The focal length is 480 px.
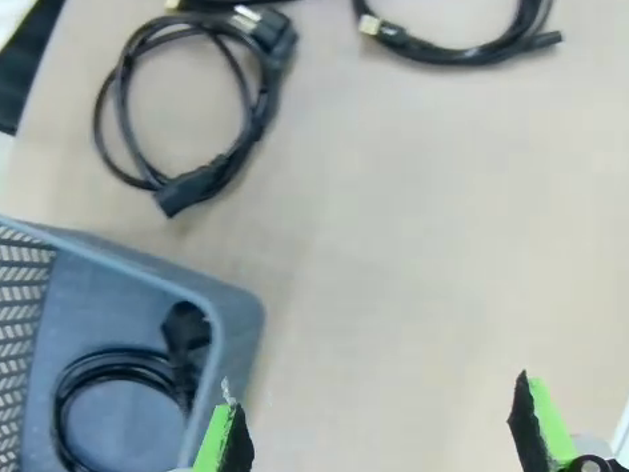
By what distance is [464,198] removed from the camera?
34.0 centimetres

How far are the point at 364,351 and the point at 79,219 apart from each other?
0.268 m

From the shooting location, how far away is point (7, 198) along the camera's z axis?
0.409 meters

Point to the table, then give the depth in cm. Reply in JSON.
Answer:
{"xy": [447, 246], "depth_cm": 34.0}

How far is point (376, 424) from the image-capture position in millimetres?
341

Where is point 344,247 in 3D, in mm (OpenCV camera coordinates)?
(22, 8, 352)

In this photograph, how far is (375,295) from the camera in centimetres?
34.7

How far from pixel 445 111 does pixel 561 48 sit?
11.6 cm

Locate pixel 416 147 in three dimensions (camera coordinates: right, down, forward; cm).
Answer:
(7.5, -6.5, 34.8)

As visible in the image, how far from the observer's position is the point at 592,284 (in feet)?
1.051

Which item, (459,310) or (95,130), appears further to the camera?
(95,130)

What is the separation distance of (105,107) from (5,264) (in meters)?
0.163

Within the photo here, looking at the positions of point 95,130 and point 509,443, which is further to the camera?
point 95,130

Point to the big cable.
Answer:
(447,58)

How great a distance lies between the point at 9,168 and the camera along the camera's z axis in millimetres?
410

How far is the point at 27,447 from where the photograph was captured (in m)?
0.389

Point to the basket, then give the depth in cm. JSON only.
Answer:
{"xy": [120, 296], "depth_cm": 37.6}

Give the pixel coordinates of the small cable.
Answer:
[177, 196]

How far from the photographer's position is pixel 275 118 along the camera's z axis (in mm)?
367

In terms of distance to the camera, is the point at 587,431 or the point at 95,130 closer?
the point at 587,431
